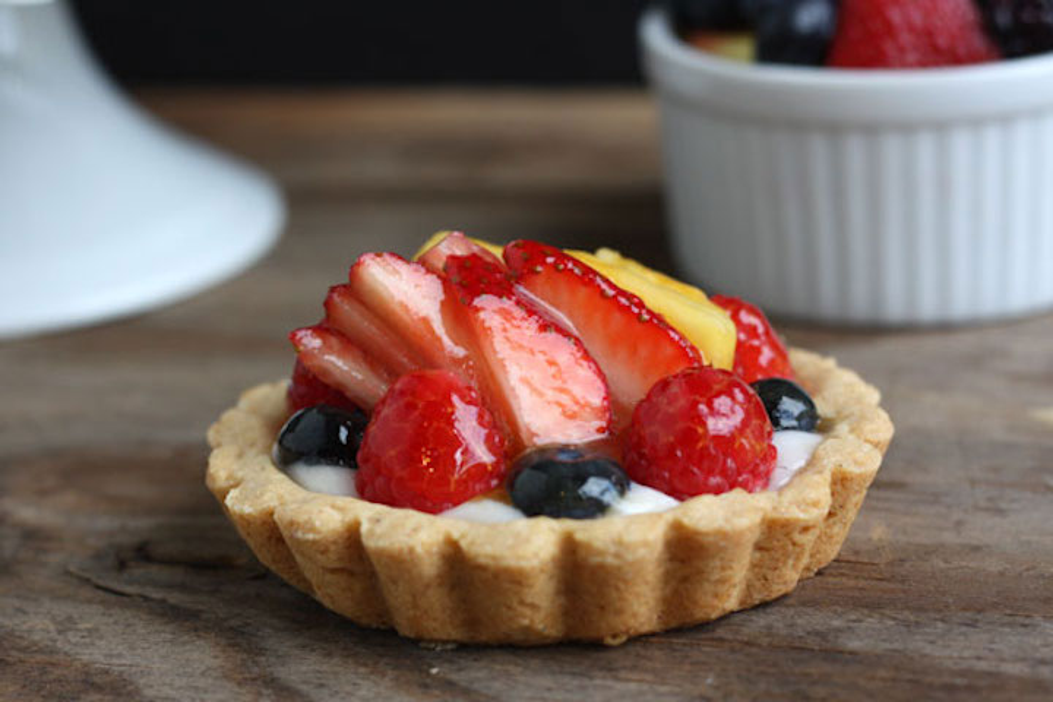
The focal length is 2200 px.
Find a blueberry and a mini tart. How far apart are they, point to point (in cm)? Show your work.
Blueberry: at (566, 483), depth: about 28.5 cm
Mini tart: at (546, 549), depth: about 28.1 cm
Gap in the image plane: about 0.9 cm
Depth gap = 28.5 - 28.1 = 0.4 cm
Total distance = sqrt(gap in the image plane^2 + depth gap^2) = sqrt(0.9^2 + 0.4^2) = 1.0 cm
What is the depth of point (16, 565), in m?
0.327
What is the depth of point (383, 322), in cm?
30.7
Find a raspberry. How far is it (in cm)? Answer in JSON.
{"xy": [701, 436], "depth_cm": 28.8}
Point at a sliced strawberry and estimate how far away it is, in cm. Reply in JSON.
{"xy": [604, 322], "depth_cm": 30.1}
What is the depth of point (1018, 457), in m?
0.343
